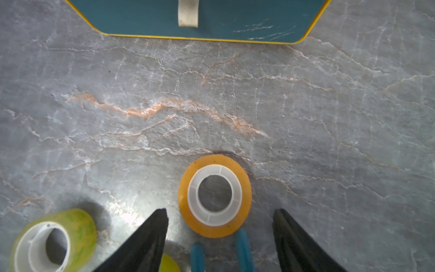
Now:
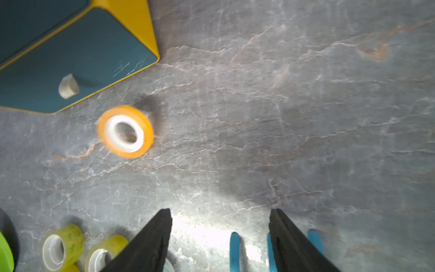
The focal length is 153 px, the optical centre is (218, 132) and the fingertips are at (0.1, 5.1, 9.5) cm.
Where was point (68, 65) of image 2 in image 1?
out of view
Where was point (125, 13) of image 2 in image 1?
out of view
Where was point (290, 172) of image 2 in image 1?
out of view
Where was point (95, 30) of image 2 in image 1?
out of view
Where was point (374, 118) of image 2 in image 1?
out of view
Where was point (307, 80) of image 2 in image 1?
out of view
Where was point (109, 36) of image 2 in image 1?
out of view
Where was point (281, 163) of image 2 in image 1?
[430, 235]
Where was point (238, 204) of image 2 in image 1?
[365, 269]
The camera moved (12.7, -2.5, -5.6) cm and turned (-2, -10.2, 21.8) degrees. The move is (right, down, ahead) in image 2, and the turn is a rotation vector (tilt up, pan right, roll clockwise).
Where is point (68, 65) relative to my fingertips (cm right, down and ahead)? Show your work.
In image 1: out of view, so can't triangulate
Estimated depth ≈ 14.9 cm
Right of the camera ≈ -14.7 cm
Down from the camera ≈ -6.1 cm
From the fingertips = (right, down, depth) − fingertips = (-14.7, -6.1, 14.9) − (0.1, 5.1, 9.5) = (-14.8, -11.2, 5.4) cm
Between the fingers? no
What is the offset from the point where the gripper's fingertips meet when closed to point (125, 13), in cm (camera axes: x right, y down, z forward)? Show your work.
In image 1: out of view, so can't triangulate
Estimated depth ≈ 13.1 cm
Right of the camera ≈ -8.0 cm
Down from the camera ≈ -9.5 cm
From the fingertips = (right, down, depth) − fingertips = (-8.0, -9.5, 13.1) − (0.1, 5.1, 9.5) = (-8.1, -14.6, 3.6) cm
Between the fingers? no
